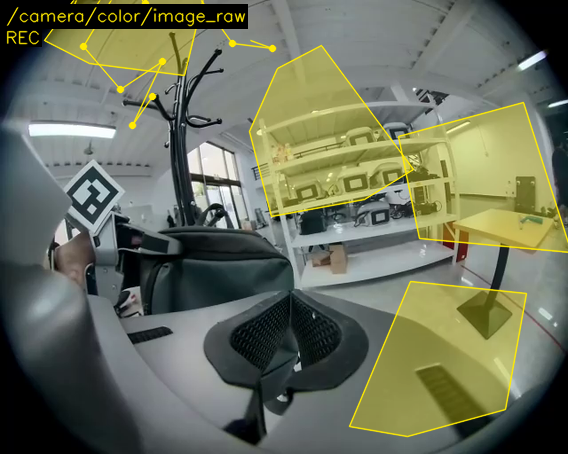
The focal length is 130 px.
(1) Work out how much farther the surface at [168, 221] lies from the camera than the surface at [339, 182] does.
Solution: 1.37 m
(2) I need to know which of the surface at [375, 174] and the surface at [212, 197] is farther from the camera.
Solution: the surface at [212, 197]
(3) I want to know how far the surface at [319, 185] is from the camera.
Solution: 1.38 m
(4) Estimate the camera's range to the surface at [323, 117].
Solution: 1.09 m
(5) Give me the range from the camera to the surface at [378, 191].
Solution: 1.08 m
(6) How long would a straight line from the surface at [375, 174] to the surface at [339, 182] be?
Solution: 0.45 m
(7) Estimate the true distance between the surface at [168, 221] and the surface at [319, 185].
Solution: 3.53 m
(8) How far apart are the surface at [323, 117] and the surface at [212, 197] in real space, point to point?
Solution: 4.98 m
